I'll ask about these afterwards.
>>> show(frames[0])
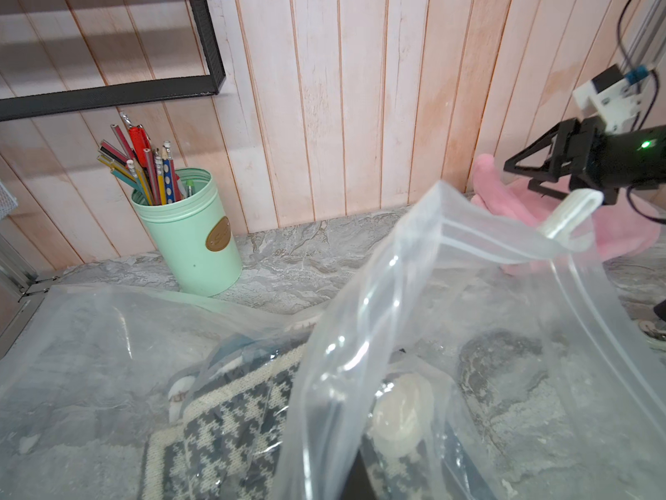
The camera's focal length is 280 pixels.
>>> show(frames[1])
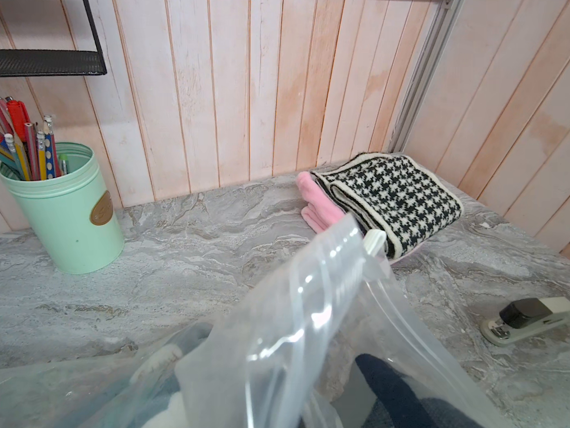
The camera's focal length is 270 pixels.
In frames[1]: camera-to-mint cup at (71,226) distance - 14 inches
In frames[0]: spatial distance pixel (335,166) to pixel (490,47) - 12 inches
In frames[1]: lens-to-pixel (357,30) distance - 23 inches
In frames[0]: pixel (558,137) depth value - 13 inches
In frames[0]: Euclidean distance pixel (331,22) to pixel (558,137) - 13 inches
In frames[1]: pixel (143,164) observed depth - 20 inches
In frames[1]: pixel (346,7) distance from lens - 22 inches
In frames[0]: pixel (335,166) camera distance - 20 inches
